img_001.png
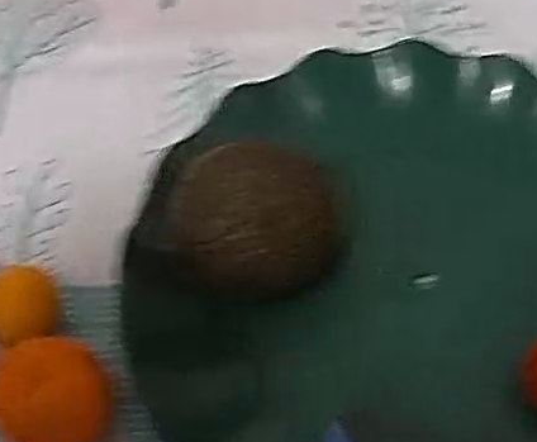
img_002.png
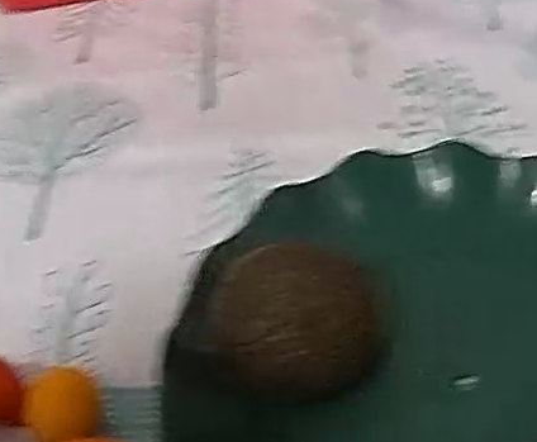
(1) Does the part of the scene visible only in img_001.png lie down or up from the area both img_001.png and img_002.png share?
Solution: down
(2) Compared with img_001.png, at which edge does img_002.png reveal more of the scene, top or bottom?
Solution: top
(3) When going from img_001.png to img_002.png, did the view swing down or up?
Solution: up
